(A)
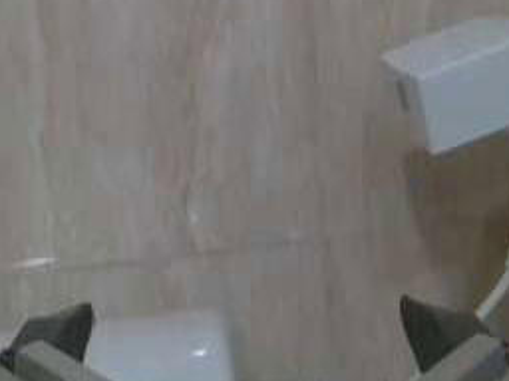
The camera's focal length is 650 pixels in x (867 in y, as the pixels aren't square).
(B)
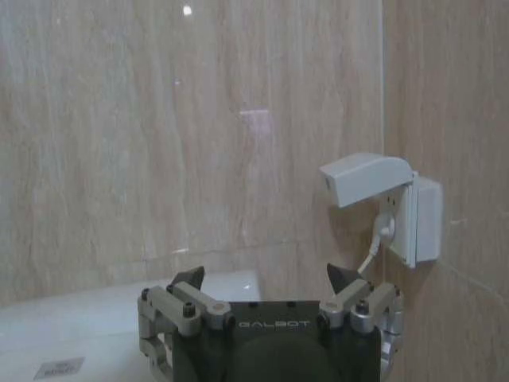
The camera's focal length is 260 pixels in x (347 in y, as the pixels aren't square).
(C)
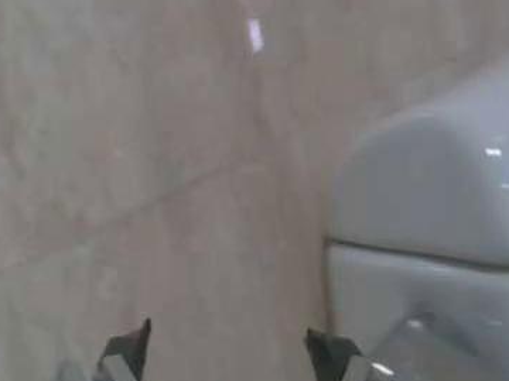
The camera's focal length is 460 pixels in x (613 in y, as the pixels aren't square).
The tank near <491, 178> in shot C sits 9.3 in from the camera.
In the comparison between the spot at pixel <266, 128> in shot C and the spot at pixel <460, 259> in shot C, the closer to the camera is the spot at pixel <460, 259> in shot C.
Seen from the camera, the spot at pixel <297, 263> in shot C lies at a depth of 15.1 in.
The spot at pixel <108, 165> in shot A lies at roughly 17.2 in from the camera.
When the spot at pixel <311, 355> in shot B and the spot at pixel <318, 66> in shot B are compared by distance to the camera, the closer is the spot at pixel <311, 355> in shot B.
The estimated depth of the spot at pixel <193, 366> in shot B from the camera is 4.2 in.
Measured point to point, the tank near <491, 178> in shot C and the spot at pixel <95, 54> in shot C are 10.5 in apart.
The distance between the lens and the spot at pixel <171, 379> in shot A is 14.0 in.
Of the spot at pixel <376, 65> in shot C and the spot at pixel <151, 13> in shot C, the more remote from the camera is the spot at pixel <376, 65> in shot C.
